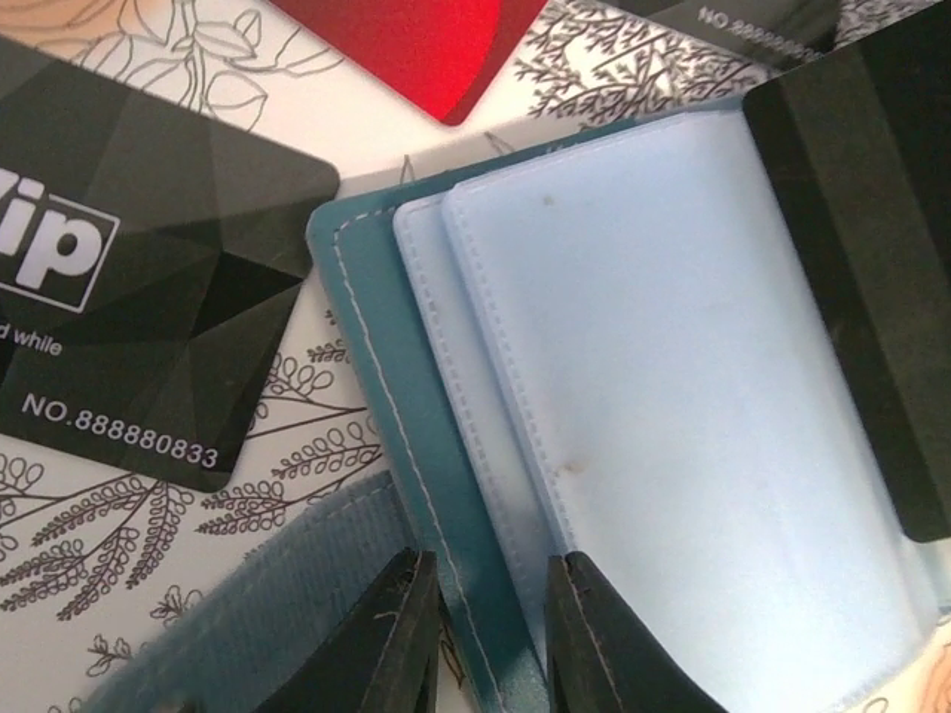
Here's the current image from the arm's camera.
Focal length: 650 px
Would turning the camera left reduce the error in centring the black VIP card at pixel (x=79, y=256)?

yes

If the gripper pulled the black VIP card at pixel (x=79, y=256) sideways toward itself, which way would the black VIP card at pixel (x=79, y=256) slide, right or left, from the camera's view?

right

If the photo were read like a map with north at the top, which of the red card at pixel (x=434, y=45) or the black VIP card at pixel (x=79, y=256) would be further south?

the black VIP card

